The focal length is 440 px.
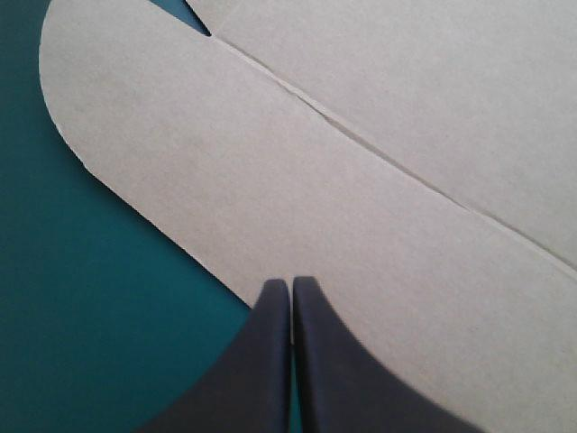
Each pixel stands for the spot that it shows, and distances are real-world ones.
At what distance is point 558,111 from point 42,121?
264 millimetres

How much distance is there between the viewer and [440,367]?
0.186 meters

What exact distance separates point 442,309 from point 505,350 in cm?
2.8

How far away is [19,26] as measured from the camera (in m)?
0.268

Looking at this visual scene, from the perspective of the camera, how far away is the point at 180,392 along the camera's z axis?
0.642 ft

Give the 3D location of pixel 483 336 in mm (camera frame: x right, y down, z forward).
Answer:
(83, 59, 188)

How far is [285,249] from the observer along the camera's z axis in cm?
20.9

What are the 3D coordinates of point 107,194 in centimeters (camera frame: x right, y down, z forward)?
(-9.0, 0.0, 22.8)

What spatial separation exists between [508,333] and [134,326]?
6.44 inches

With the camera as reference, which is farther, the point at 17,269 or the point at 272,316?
the point at 17,269

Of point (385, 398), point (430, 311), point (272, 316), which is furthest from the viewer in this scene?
point (430, 311)

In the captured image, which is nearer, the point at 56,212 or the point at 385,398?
the point at 385,398

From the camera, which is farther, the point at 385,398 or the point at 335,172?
the point at 335,172

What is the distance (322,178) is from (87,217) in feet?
0.391

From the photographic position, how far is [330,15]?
0.245m

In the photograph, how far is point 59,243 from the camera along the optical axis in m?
0.224

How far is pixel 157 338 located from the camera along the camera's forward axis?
20.4cm

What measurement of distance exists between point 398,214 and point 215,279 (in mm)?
90

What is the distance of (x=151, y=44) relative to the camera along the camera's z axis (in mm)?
253

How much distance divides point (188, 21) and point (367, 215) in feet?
0.491

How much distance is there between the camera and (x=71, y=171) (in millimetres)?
234

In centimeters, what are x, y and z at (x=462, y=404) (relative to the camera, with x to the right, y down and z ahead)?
(7.1, 8.5, 18.1)

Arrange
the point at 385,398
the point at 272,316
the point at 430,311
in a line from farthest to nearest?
the point at 430,311 → the point at 272,316 → the point at 385,398
